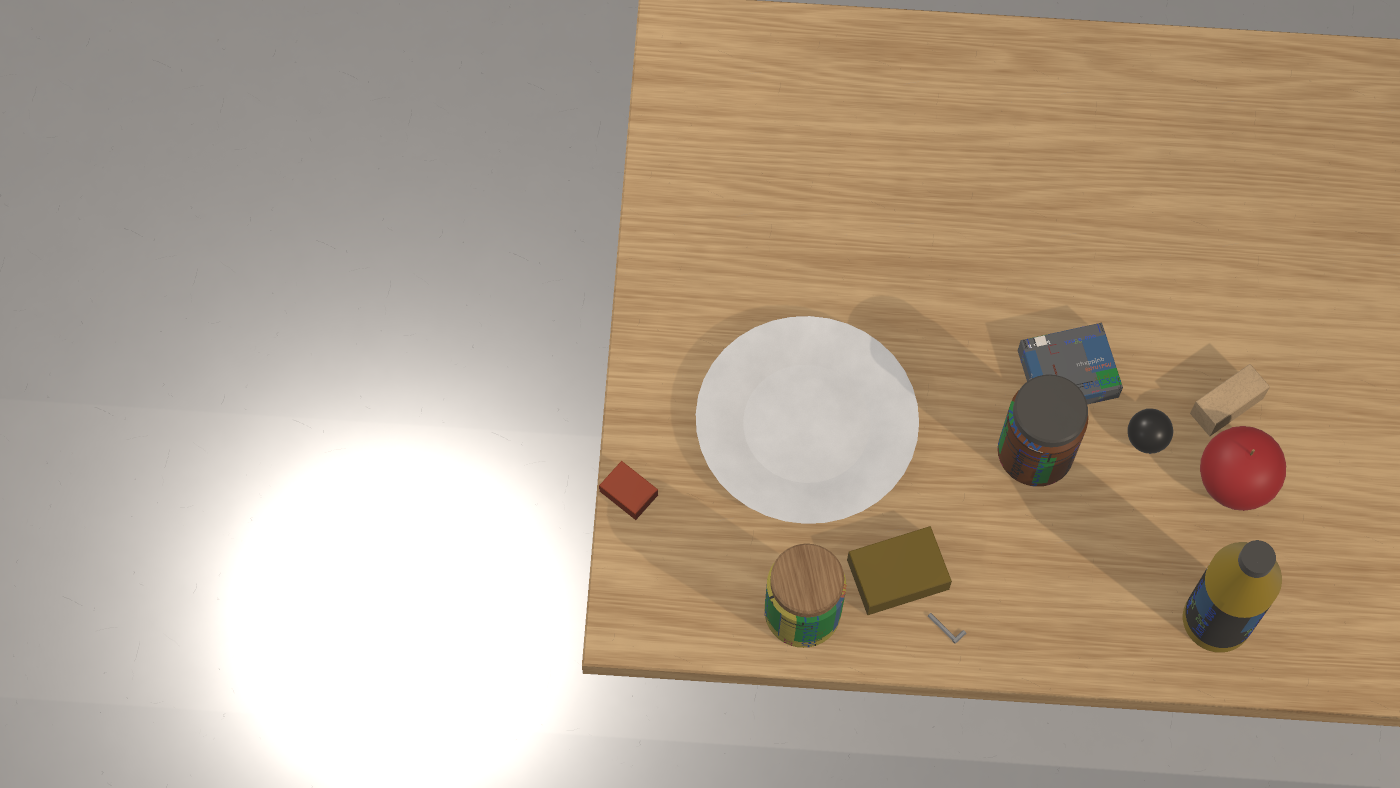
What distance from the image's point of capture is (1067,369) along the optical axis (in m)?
2.415

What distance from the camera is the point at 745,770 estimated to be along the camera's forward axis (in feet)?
10.093

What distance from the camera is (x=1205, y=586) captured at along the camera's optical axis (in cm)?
224.9

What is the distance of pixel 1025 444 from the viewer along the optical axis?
231.3cm

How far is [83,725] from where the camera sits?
3.092 metres

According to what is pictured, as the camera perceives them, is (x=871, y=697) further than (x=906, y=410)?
Yes

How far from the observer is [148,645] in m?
3.131

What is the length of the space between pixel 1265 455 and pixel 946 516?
11.77 inches

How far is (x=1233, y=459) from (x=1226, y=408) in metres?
0.077

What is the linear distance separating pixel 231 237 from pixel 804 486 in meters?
1.227

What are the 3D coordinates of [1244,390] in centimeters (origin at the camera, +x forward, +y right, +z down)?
(240.3, 51.6, -0.3)

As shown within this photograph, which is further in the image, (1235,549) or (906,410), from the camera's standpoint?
(906,410)

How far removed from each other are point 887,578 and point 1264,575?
0.347m

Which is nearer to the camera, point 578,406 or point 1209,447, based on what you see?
point 1209,447

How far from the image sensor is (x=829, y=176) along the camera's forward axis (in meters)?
2.521

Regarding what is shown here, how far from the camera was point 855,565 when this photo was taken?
7.675 feet

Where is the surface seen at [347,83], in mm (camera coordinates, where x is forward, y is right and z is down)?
(3432, -477, -420)
